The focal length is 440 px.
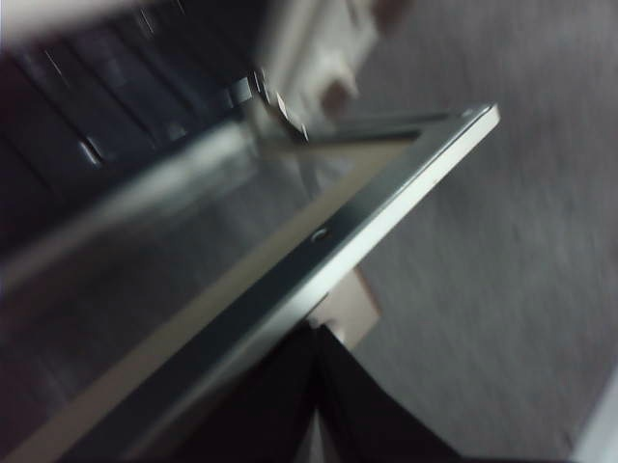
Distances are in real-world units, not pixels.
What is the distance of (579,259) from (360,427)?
37.6 centimetres

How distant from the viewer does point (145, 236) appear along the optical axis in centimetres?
27.7

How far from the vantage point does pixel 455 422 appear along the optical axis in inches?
11.66

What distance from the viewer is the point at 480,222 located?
36.1 centimetres

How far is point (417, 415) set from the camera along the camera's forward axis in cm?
29.0

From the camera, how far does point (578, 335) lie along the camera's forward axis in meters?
0.350

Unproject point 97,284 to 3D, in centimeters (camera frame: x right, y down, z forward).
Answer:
(-12.9, 3.1, 25.9)

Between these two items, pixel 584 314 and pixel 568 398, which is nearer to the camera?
pixel 568 398

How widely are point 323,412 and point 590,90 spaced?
509mm

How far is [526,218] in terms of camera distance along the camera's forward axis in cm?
37.7

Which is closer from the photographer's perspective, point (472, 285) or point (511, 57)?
point (472, 285)

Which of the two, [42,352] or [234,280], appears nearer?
[234,280]

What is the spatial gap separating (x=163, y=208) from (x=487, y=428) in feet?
0.858

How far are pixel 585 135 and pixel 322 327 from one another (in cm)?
43.3

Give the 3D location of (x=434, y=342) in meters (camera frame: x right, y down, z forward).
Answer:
(0.083, 0.079, 0.312)

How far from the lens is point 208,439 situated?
0.073m

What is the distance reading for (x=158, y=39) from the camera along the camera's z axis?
0.286 metres
